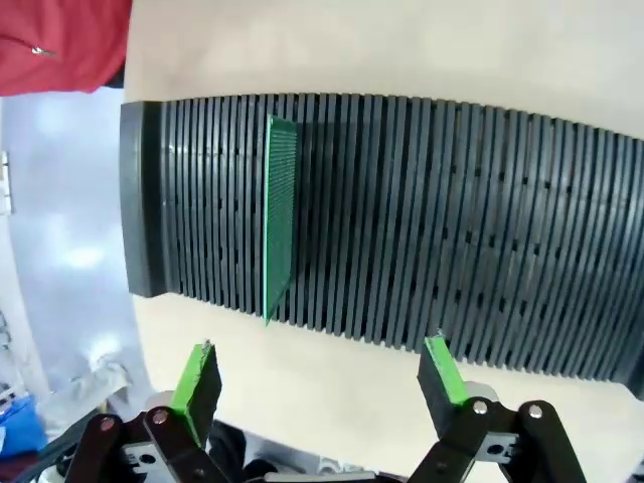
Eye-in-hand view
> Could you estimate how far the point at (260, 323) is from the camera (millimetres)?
The depth is 328 millimetres.
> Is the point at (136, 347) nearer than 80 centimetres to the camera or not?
no
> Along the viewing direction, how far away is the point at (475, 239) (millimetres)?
Close to 227 millimetres.
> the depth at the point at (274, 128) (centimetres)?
Somewhere near 19 centimetres.
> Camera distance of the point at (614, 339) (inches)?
The depth is 8 inches.
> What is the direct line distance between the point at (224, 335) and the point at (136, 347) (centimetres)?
I'd say 182 centimetres.
